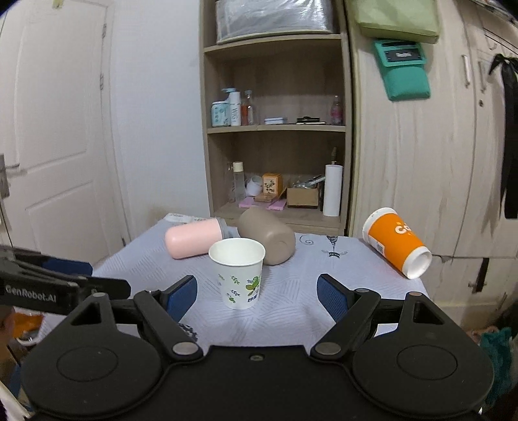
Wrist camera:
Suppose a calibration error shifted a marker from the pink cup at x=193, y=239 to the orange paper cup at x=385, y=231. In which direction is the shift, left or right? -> right
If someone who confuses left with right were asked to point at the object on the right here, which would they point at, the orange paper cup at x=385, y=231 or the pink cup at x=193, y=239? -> the pink cup
